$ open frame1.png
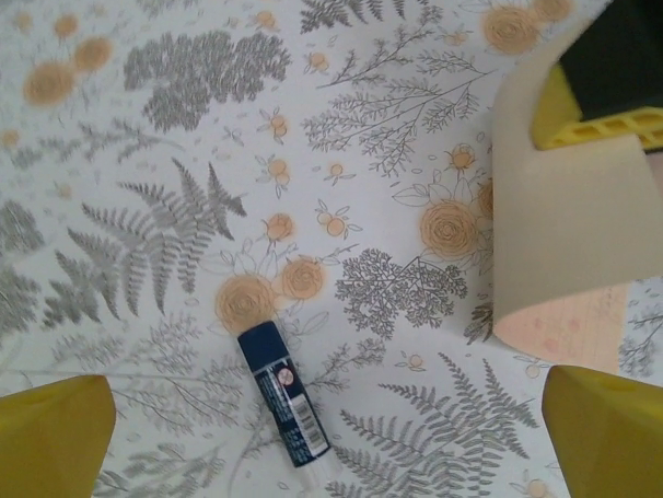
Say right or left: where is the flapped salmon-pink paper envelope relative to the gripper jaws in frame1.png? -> right
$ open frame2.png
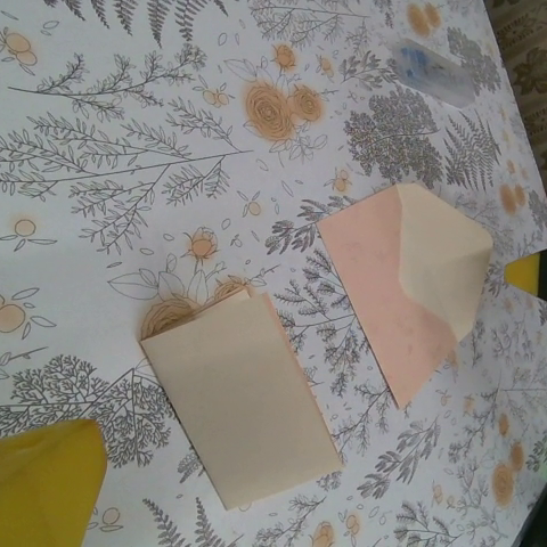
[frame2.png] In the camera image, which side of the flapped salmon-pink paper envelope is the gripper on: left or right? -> left
